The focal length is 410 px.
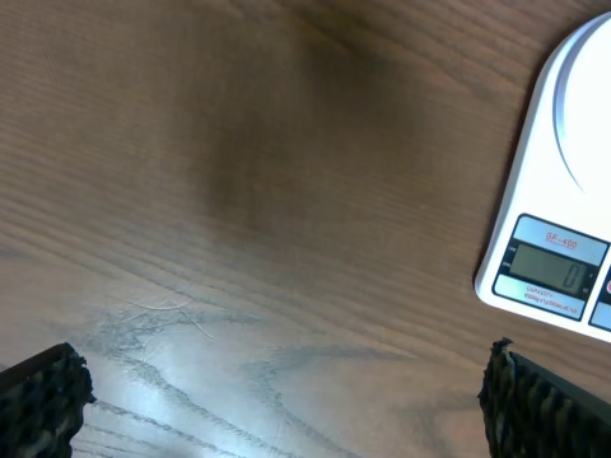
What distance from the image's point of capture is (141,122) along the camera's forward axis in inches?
9.78

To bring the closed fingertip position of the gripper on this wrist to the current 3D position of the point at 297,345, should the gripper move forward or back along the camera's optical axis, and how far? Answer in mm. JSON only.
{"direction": "forward", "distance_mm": 167}

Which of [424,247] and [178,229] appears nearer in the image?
[178,229]

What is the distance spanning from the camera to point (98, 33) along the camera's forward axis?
0.803 ft

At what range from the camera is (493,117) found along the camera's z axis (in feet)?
0.935

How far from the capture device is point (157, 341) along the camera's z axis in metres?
0.248

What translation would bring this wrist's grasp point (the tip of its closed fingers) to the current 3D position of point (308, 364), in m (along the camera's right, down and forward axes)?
(0.007, 0.052, 0.168)

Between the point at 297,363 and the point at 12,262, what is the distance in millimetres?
182

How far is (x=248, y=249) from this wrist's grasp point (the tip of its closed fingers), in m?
0.167

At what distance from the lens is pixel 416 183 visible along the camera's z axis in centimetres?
27.6

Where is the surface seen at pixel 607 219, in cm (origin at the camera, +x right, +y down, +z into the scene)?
(19.4, -0.6, 27.1)

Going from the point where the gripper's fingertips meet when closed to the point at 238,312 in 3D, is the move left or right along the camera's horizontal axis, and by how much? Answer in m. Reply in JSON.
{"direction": "left", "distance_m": 0.037}

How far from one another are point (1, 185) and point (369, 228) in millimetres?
225

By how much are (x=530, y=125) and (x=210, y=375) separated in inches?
10.09

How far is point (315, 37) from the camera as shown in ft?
0.873

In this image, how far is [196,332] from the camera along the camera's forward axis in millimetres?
252

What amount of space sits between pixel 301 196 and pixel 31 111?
17.0cm

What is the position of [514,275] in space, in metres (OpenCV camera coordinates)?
(0.133, 0.030, 0.267)

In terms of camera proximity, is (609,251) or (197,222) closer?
(197,222)

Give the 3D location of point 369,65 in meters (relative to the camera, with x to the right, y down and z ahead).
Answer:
(0.042, -0.107, 0.272)

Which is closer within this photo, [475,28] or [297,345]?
[297,345]

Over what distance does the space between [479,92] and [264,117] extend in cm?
14.7

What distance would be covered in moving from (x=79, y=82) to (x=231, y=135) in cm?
9.6

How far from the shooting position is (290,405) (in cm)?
26.1

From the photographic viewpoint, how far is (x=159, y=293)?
0.249 m
